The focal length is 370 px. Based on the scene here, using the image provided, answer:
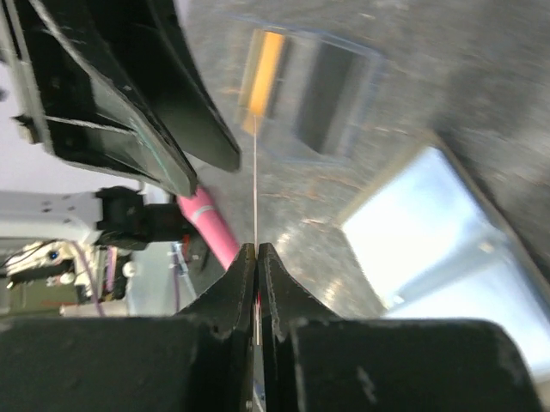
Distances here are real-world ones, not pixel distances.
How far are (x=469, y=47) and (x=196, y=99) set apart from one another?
0.540 ft

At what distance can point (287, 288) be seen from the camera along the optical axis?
0.313ft

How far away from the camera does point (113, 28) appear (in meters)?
0.182

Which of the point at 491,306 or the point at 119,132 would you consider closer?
the point at 119,132

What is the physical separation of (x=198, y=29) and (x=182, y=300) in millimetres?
450

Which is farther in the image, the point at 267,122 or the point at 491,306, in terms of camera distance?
the point at 267,122

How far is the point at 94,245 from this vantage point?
0.504 metres

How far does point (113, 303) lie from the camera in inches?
40.31

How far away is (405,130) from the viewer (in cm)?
26.1

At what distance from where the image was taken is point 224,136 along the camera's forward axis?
0.602 feet

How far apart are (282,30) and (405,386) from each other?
1.345 feet

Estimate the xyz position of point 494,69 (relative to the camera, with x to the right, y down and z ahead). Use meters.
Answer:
(0.123, -0.077, 0.211)

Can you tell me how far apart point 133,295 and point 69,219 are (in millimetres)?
545

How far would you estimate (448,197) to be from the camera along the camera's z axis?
222 millimetres

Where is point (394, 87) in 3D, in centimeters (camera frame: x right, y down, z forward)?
(8.6, -8.5, 26.9)

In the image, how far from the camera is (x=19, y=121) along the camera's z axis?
179mm

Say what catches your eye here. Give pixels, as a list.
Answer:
- card (255, 197)

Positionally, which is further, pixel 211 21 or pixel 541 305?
pixel 211 21
